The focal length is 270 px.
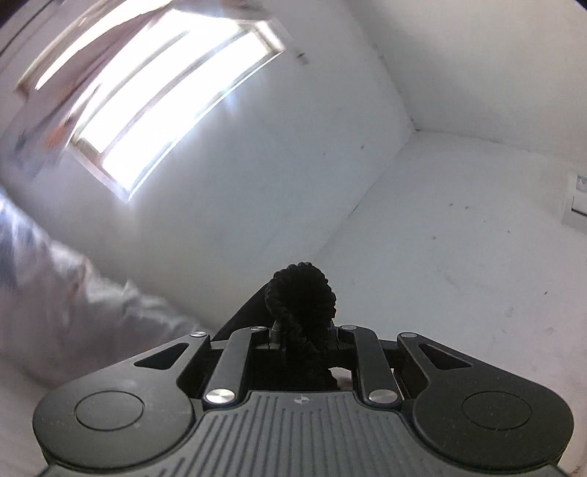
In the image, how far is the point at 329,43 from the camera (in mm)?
1281

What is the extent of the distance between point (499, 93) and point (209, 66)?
5.254 ft

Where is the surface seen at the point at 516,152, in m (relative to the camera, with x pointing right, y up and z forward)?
(1.316, 0.625, 1.224)

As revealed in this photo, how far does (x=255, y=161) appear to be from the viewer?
1334 millimetres

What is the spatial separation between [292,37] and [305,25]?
13.5cm

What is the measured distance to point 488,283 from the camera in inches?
40.07

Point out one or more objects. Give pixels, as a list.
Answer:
- wall switch [576, 202]
- black ribbed garment [301, 290]
- window [165, 106]

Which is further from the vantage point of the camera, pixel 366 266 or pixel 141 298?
pixel 366 266

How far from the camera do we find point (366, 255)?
1511mm

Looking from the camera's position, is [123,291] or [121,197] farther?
[121,197]

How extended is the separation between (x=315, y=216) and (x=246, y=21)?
1.208 m

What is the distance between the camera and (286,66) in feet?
4.031

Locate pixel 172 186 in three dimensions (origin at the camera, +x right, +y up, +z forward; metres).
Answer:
(-0.609, 0.316, 1.162)

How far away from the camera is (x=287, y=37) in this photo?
1.161 metres

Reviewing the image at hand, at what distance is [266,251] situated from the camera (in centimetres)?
152.7

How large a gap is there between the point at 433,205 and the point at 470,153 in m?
0.494

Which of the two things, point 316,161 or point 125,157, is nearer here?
point 125,157

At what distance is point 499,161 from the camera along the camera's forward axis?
4.187 feet
